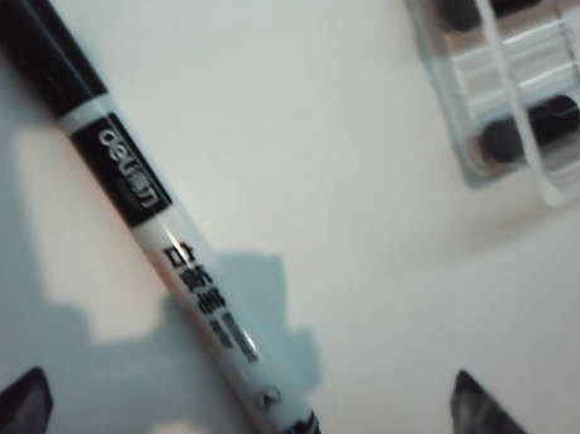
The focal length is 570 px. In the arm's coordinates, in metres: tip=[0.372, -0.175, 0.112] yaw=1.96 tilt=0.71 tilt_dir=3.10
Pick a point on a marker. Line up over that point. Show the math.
Marker: pixel (20, 18)
Where the gripper would land: (186, 330)
Error right in the picture ≈ -0.045 m
Error up in the picture ≈ 0.077 m
Picture right, in the arm's axes = (cos(yaw), sin(yaw)) = (cos(1.96), sin(1.96)) = (-0.379, 0.925)
Picture up, in the arm's axes = (-sin(yaw), cos(yaw)) = (-0.925, -0.379)
Move = error right * picture right + error up * picture up = -0.045 * (-0.379, 0.925) + 0.077 * (-0.925, -0.379) = (-0.054, -0.071) m
Goal = tip + move = (0.372, -0.175) + (-0.054, -0.071) = (0.318, -0.246) m
Distance to move = sqrt((-0.054)^2 + (-0.071)^2) = 0.089 m
Lined up to begin with (within 0.02 m)? 0.089 >= 0.02, so no
